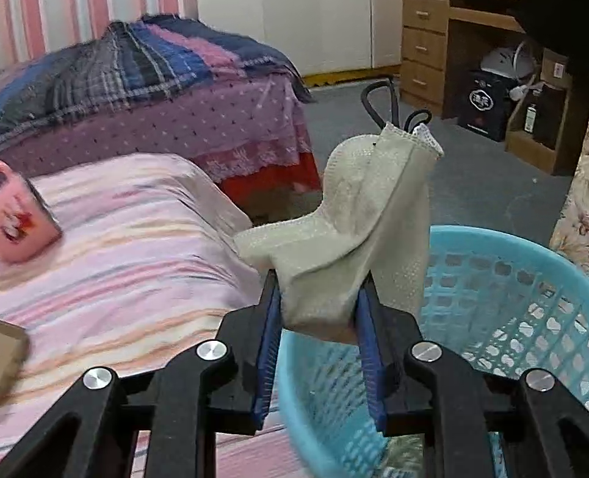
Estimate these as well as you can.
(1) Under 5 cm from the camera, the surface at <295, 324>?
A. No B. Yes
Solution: A
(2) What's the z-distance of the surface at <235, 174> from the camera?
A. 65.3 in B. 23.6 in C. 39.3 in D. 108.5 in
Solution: C
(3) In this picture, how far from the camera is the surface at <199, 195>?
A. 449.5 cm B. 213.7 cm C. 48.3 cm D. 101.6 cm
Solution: C
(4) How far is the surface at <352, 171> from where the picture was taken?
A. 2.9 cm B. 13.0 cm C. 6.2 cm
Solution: B
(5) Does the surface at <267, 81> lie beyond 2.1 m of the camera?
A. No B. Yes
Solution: A
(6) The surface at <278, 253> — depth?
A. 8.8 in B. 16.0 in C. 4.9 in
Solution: C
